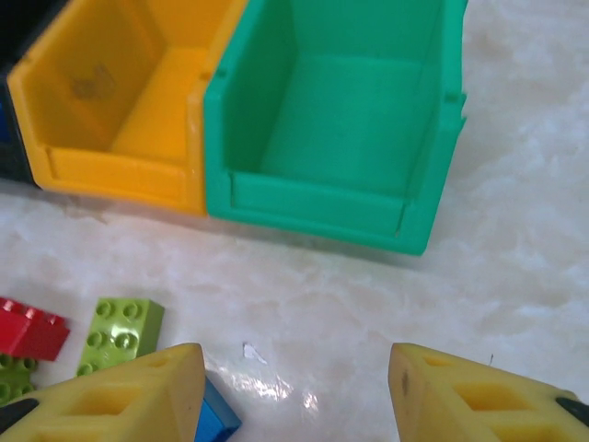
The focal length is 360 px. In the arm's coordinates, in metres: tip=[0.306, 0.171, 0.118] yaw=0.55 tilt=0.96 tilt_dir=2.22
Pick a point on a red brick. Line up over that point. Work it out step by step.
Red brick: pixel (28, 331)
Going straight down, the gripper lands at: (325, 392)
Error right in the picture ≈ -0.153 m
Error up in the picture ≈ 0.029 m
Picture right, in the arm's axes = (cos(yaw), sin(yaw)) = (cos(0.55), sin(0.55)) = (0.853, 0.523)
Picture up, in the arm's axes = (-sin(yaw), cos(yaw)) = (-0.523, 0.853)
Move = error right × picture right + error up × picture up = -0.153 × (0.853, 0.523) + 0.029 × (-0.523, 0.853) = (-0.146, -0.055) m
Target = tip + move = (0.306, 0.171) + (-0.146, -0.055) = (0.160, 0.116) m
Length of the move = √((-0.146)² + (-0.055)²) = 0.156 m
Lined up before moving (within 0.02 m)? 0.156 ≥ 0.02, so no
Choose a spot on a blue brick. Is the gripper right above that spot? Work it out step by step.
Blue brick: pixel (219, 416)
Going straight down, the gripper lands at: (325, 392)
Error right in the picture ≈ -0.046 m
Error up in the picture ≈ -0.010 m
Picture right, in the arm's axes = (cos(yaw), sin(yaw)) = (cos(0.55), sin(0.55)) = (0.853, 0.523)
Picture up, in the arm's axes = (-sin(yaw), cos(yaw)) = (-0.523, 0.853)
Move = error right × picture right + error up × picture up = -0.046 × (0.853, 0.523) + (-0.010) × (-0.523, 0.853) = (-0.034, -0.033) m
Target = tip + move = (0.306, 0.171) + (-0.034, -0.033) = (0.272, 0.138) m
Length of the move = √((-0.034)² + (-0.033)²) = 0.047 m
Lined up (within 0.02 m)? 0.047 ≥ 0.02, so no
